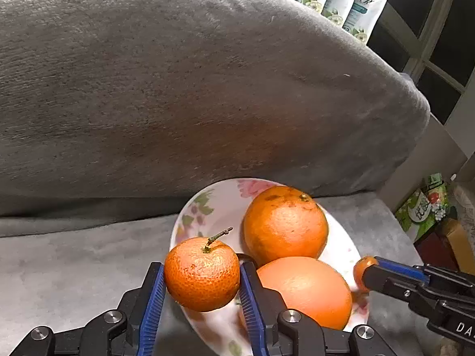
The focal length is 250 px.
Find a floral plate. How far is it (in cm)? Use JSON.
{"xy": [202, 207], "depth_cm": 19.9}
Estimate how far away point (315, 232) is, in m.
0.17
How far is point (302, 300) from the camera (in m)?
0.12
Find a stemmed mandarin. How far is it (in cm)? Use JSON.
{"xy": [202, 274], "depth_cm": 10.2}
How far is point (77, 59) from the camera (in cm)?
9.0
